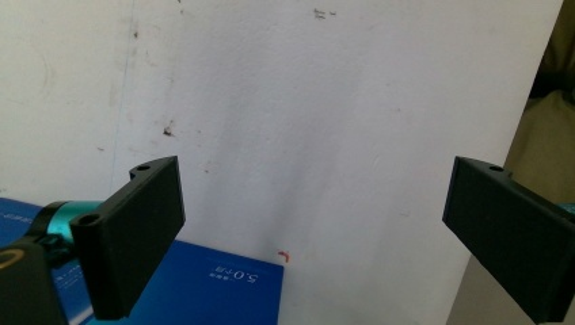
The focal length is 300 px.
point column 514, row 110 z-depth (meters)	0.216
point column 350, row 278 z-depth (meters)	0.242
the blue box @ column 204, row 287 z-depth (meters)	0.196
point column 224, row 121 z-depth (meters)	0.227
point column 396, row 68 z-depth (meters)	0.215
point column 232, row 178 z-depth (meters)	0.234
